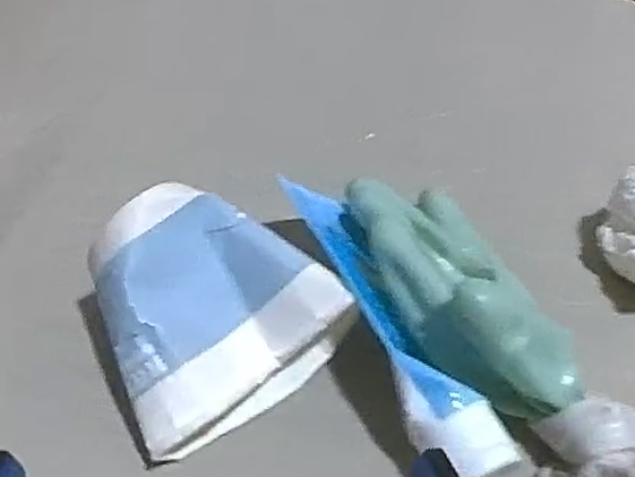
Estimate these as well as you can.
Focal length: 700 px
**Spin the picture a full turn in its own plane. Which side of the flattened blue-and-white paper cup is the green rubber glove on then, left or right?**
right

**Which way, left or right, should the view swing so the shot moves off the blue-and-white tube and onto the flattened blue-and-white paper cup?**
left

